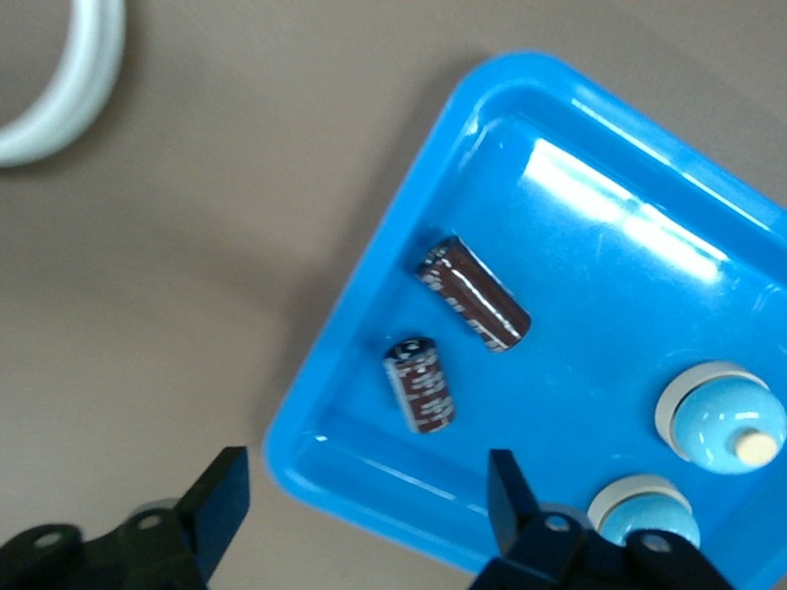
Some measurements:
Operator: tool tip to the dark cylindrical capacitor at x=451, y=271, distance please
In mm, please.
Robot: About 109 mm straight-line.
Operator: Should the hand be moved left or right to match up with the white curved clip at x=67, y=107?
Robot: I'm going with left.
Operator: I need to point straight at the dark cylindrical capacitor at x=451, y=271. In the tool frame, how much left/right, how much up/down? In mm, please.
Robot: It's 37 mm right and 70 mm up.
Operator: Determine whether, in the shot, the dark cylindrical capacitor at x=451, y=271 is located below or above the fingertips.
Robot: In the shot, the dark cylindrical capacitor at x=451, y=271 is above the fingertips.
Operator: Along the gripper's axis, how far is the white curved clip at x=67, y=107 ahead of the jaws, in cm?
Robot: I'd say 6.1 cm.
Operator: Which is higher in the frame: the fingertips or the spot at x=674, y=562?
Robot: In the frame, the fingertips appear higher than the spot at x=674, y=562.
